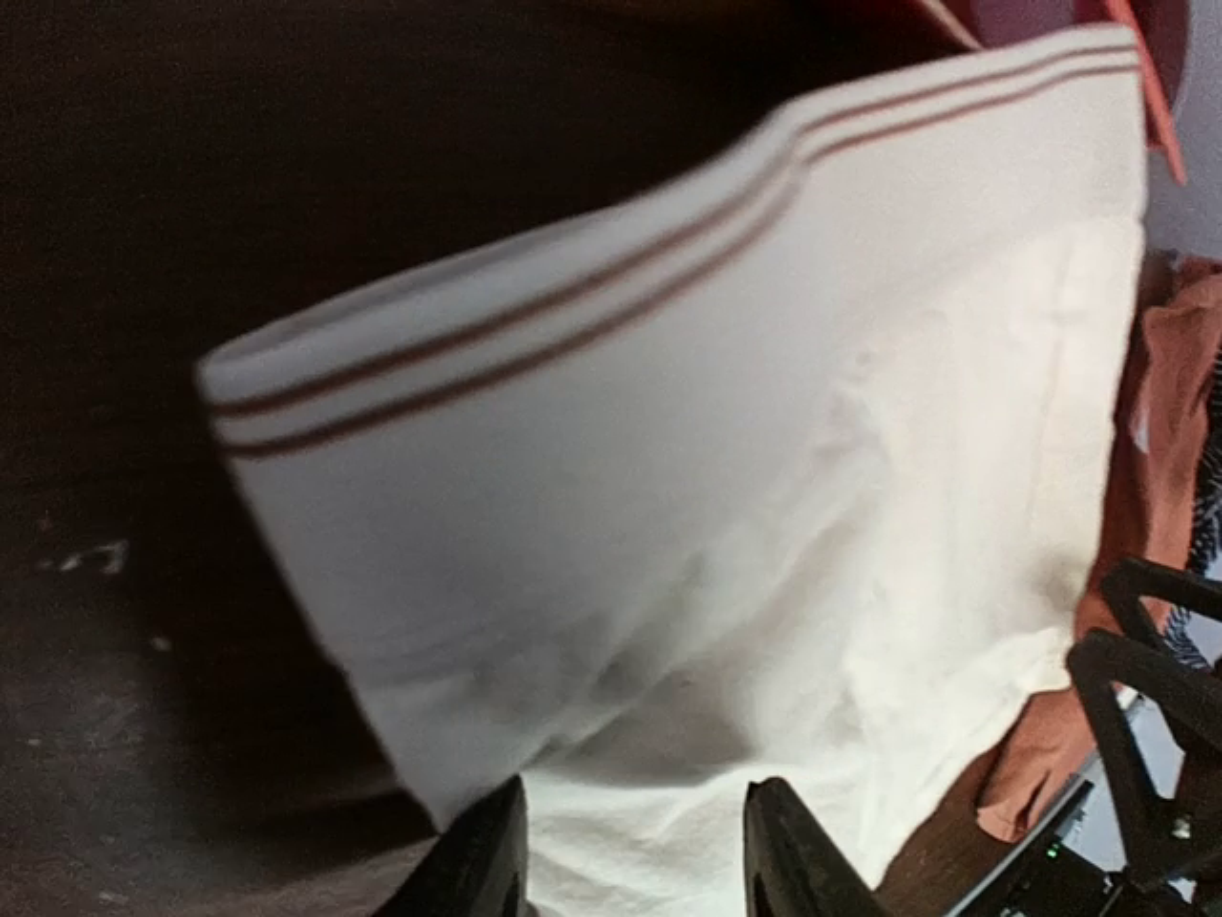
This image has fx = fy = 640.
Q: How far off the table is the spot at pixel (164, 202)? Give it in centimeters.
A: 0.0
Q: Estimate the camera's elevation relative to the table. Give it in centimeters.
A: 7.5
